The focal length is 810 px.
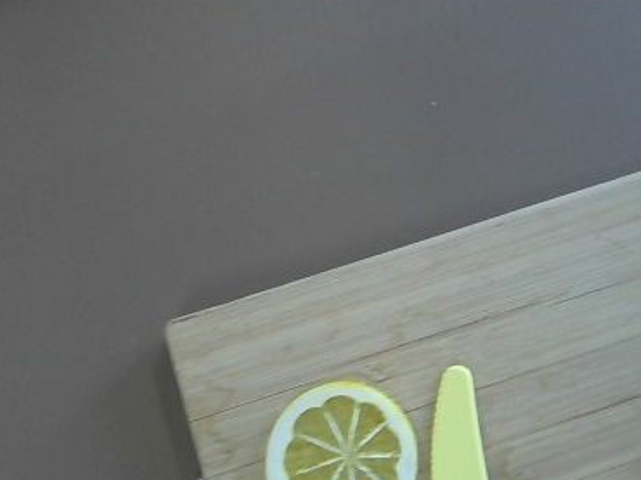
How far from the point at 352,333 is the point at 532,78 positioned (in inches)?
5.65

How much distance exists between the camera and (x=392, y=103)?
0.357m

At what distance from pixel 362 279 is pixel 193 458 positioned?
0.099 meters

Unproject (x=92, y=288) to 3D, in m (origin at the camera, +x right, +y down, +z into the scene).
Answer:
(-0.095, 0.020, 0.335)

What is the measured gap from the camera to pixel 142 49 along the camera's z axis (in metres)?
0.358

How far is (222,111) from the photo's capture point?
13.91 inches

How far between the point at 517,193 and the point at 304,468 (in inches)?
5.85

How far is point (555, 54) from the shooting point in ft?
1.200

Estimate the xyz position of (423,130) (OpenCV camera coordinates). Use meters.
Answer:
(0.045, -0.048, 0.355)

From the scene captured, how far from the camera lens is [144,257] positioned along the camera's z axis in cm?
33.8

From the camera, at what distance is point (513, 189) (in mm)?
351

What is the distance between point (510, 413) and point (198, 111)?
0.596 ft

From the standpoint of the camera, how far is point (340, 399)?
0.308 meters

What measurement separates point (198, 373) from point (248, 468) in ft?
0.135

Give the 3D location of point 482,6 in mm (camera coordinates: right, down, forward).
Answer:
(73, -106, 369)

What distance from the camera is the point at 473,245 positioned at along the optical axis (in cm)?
32.9

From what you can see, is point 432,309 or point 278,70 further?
point 278,70

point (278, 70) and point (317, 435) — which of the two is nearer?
point (317, 435)

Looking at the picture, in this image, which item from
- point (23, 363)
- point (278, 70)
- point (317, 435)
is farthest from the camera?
point (278, 70)

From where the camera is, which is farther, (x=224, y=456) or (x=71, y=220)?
(x=71, y=220)

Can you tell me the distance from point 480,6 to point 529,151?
0.071m

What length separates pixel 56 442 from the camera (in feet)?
1.052

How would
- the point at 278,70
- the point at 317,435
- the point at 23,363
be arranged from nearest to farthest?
1. the point at 317,435
2. the point at 23,363
3. the point at 278,70
